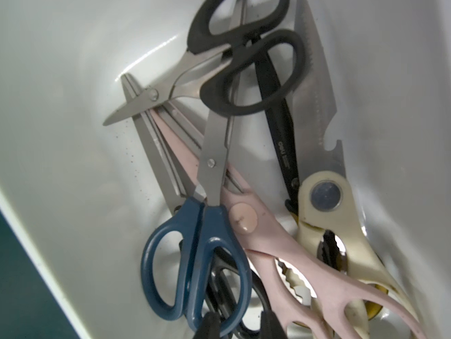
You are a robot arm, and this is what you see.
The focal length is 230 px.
(1) To group a napkin with the cream shears seen at [334, 228], which side of the photo, right or left, should it be placed on?
Solution: right
(2) The storage box seen at [23, 140] sits toward which compass direction, west or east, if this photo was taken with the camera level and looking north?
Solution: west
